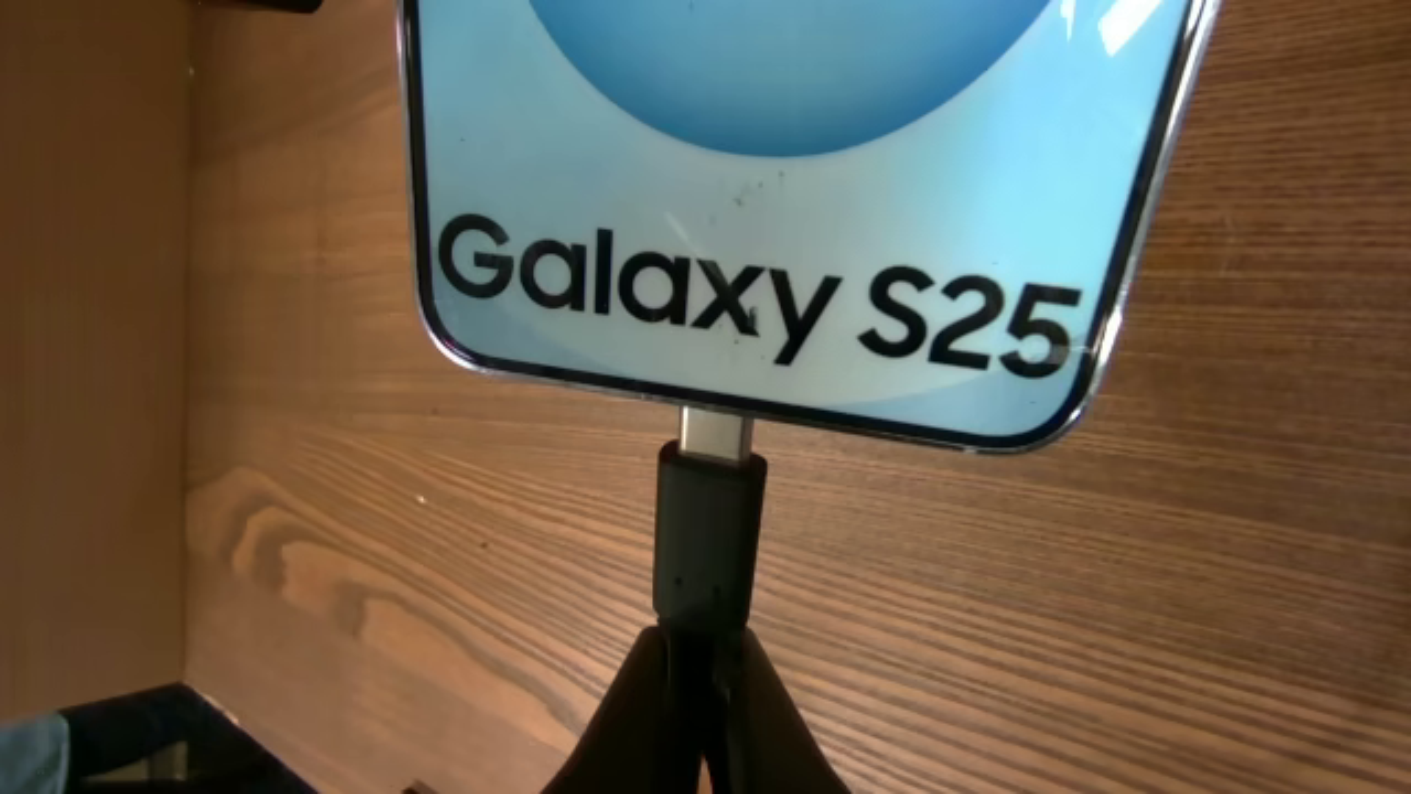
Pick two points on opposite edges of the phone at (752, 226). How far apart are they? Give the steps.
Actual size ≈ 6.6 cm
Edge pixels: (415, 226), (1147, 226)
Size in pixels = 1147 − 415 = 732 px
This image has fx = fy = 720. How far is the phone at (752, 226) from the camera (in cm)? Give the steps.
Distance = focal length × actual size ÷ size in pixels = 720 × 6.6 ÷ 732 = 6.5 cm
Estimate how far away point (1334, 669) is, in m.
0.20
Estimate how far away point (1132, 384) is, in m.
0.23
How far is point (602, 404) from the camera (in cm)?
37.1
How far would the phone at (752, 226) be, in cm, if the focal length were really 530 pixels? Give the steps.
Distance = focal length × actual size ÷ size in pixels = 530 × 6.6 ÷ 732 = 4.8 cm
